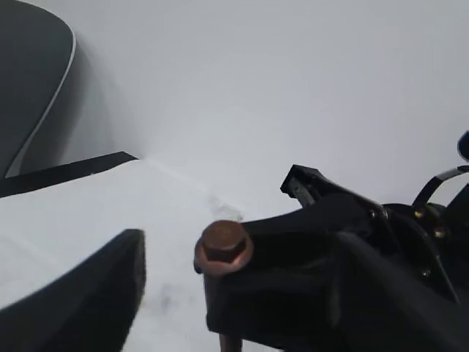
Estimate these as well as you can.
Q: what depth is the copper bolt at (x=223, y=248) at
A: Approximately 4.8 in
Q: What width must the gripper clear to close on the copper bolt at (x=223, y=248)?
A: Approximately 0.8 in
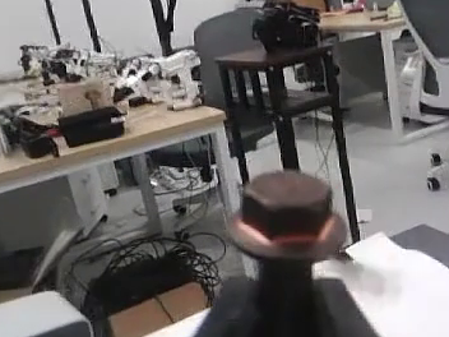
Q: what depth is the coppery bolt at
A: Approximately 3.8 in
Q: What width must the gripper clear to close on the coppery bolt?
A: Approximately 0.6 in
